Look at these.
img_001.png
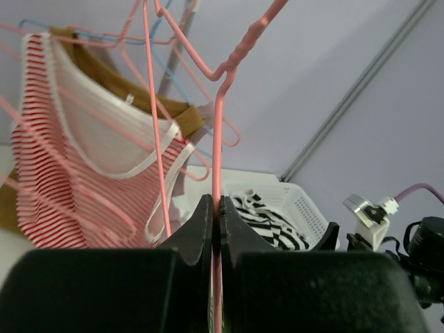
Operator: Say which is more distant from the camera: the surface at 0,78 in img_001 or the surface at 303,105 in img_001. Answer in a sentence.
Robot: The more distant is the surface at 303,105 in img_001.
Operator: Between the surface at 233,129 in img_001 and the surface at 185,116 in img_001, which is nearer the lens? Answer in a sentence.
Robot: Pretty sure it's the surface at 185,116 in img_001.
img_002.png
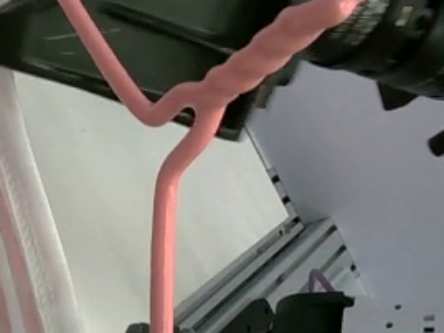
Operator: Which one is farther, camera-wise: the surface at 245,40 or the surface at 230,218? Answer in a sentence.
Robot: The surface at 230,218 is the more distant one.
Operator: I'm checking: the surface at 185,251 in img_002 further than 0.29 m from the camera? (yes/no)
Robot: yes
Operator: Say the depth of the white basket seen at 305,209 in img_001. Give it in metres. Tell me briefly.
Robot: Somewhere near 0.932 m.
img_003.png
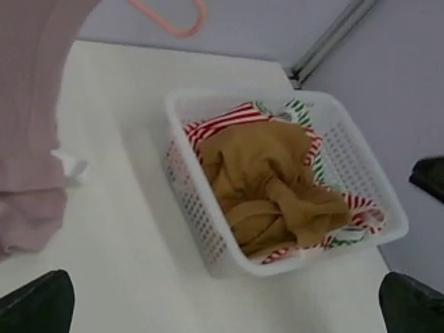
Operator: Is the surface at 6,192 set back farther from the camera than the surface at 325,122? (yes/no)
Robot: no
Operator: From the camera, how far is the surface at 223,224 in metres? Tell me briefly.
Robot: About 0.594 m from the camera.
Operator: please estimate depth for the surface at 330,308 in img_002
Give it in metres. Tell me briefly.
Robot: Roughly 0.533 m from the viewpoint.
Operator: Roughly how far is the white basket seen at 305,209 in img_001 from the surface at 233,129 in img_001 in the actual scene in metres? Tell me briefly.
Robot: About 0.368 m.
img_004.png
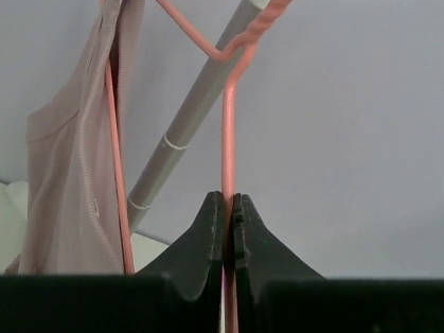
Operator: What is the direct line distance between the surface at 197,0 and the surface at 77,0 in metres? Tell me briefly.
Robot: 0.120 m
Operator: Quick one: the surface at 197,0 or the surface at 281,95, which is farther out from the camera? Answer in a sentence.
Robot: The surface at 281,95 is more distant.
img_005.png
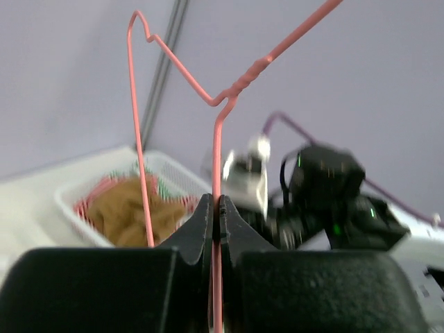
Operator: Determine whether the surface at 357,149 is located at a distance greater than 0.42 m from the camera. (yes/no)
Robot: yes
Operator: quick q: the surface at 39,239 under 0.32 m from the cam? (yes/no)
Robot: no
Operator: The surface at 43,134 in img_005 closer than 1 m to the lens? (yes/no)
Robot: yes
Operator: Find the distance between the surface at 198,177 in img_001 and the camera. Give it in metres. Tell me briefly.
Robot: 0.888 m, roughly.
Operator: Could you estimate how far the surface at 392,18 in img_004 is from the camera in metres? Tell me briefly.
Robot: Around 0.377 m.
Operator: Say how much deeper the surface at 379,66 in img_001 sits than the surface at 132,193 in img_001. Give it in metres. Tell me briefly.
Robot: 0.435 m more distance.
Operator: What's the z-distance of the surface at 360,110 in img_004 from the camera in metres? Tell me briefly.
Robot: Roughly 0.456 m from the viewpoint.
